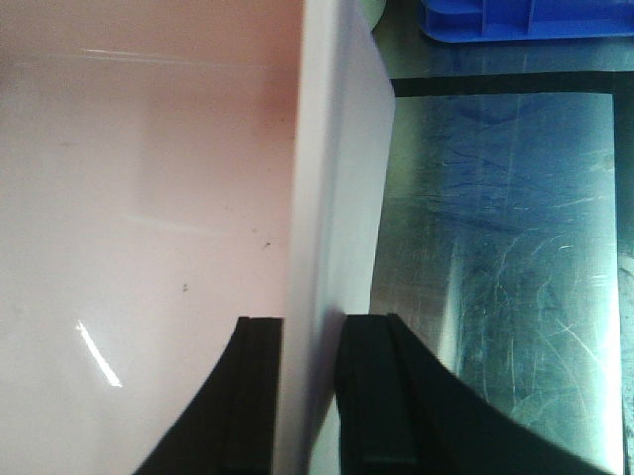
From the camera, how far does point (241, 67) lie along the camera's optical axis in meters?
0.218

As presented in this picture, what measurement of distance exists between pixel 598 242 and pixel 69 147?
0.936ft

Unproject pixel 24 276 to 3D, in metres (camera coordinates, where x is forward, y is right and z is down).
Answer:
(0.219, -0.130, 0.024)

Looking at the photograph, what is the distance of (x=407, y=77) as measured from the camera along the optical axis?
36.8 cm

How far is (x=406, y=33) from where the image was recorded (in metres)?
0.382

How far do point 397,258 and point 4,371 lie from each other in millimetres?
215

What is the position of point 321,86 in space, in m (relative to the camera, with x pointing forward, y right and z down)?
(0.085, 0.001, -0.023)

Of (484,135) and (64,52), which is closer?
(64,52)

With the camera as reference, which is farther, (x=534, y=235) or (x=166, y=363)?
(x=534, y=235)

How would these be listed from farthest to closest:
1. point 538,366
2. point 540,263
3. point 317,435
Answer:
point 540,263
point 538,366
point 317,435

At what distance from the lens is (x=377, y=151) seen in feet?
0.551

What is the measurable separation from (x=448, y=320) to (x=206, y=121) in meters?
0.179

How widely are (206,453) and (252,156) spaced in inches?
6.13

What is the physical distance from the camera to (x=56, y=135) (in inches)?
8.81

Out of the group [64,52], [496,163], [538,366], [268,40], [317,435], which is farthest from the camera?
[496,163]

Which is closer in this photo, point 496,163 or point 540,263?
point 540,263

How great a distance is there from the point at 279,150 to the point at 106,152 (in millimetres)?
77

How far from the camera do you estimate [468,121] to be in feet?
1.119

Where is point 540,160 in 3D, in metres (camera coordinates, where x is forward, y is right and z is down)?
(0.316, 0.142, -0.039)

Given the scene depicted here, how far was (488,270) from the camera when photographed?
0.297m

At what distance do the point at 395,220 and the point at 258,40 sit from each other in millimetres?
162

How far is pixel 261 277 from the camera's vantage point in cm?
20.3

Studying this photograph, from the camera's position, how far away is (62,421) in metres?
0.205
